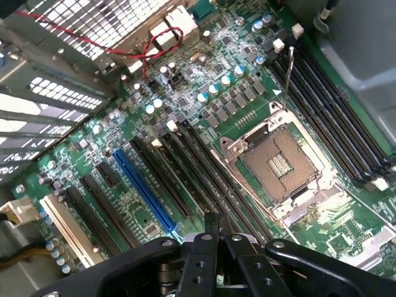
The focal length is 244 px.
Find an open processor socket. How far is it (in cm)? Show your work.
Pixel: (282, 164)
Endpoints: (252, 129), (309, 206)
Size in the image = √((309 - 252)² + (206 - 129)²) = 96 px
Real size ≈ 8.6 cm
Depth = focal length × real size / size in the image = 244 × 8.6 / 96 = 21.9 cm
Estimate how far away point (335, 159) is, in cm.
22.1
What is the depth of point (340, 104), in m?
0.22
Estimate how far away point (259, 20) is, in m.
0.22
